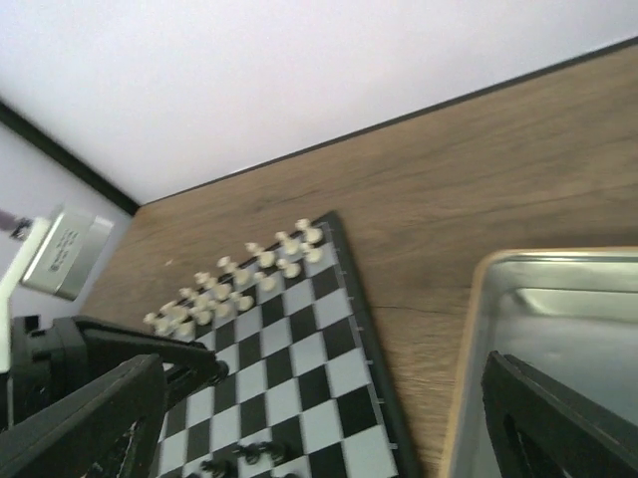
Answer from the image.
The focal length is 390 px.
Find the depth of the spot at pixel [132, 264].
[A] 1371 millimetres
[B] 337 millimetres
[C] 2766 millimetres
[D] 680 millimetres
D

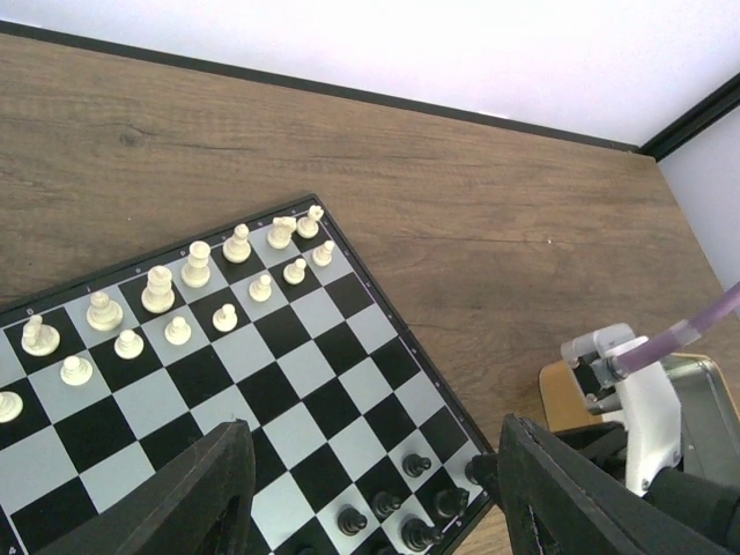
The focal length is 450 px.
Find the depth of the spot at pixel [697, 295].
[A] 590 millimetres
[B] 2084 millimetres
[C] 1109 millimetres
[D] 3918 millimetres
A

